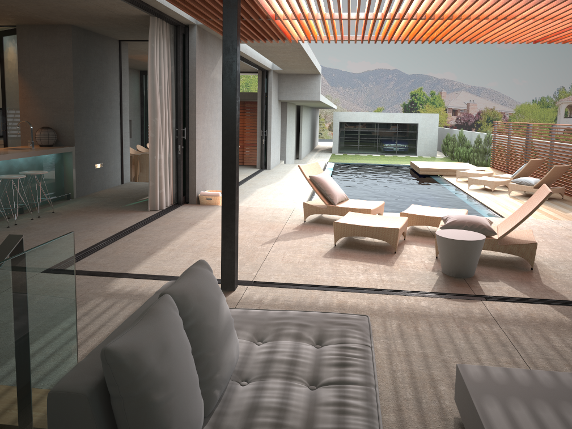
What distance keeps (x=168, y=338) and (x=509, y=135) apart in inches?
684

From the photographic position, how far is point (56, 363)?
2.24 m

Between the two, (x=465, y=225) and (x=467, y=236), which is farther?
(x=465, y=225)

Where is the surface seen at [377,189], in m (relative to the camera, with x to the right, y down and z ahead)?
(2.32, -0.64, 12.75)

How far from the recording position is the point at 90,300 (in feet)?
13.5

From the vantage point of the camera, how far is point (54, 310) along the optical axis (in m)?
2.18

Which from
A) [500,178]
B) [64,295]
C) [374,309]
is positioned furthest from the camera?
[500,178]

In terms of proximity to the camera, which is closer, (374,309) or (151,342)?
(151,342)

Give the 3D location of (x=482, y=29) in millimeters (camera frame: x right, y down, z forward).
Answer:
(2792, -2633, 6935)

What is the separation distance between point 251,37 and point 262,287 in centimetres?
488

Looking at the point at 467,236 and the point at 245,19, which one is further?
the point at 245,19

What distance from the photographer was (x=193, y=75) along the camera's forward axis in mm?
8082

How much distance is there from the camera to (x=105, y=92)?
9.48 m

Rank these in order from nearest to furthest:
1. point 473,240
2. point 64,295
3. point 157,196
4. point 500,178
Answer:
point 64,295, point 473,240, point 157,196, point 500,178

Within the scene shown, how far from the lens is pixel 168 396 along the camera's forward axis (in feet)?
5.03

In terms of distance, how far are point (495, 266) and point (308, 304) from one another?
7.78 ft

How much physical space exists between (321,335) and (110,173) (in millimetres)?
8290

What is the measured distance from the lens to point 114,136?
1002cm

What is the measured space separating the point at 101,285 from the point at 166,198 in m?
3.74

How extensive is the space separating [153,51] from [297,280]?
14.8ft

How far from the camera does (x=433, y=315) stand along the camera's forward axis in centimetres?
397

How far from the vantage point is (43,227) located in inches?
258

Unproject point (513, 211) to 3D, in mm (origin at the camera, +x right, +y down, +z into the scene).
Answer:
(4564, -61, 10094)
